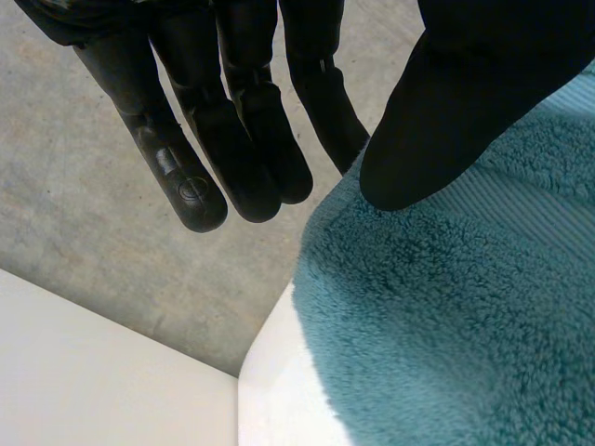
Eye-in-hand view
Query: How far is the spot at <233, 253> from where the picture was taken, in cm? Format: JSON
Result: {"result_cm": 53.0}
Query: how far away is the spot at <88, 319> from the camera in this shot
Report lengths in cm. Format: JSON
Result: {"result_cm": 48.4}
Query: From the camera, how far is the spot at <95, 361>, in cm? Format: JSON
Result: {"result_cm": 42.4}
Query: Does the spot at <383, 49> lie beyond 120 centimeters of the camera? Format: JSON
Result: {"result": false}
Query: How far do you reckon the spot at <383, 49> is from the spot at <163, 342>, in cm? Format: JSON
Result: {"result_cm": 53.1}
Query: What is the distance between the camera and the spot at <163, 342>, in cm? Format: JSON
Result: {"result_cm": 53.4}
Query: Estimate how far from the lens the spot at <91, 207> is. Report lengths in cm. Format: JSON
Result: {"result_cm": 48.8}
